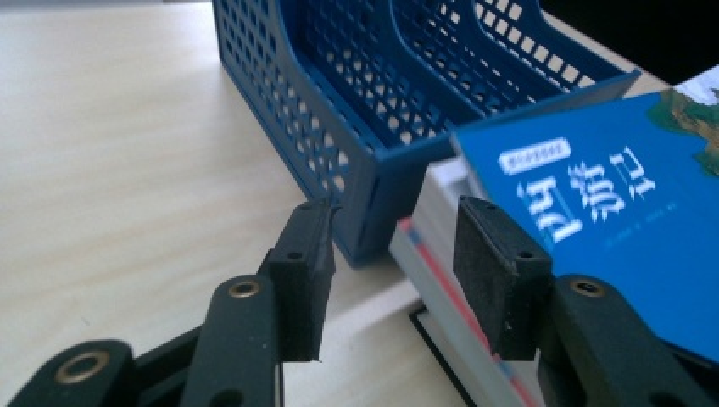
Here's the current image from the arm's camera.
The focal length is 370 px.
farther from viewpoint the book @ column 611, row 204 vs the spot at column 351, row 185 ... the spot at column 351, row 185
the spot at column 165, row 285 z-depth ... 210 millimetres
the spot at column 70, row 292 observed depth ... 199 millimetres
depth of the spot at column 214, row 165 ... 273 millimetres
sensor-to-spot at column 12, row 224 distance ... 217 millimetres
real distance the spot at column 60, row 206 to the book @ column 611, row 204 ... 307 millimetres
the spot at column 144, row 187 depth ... 250 millimetres
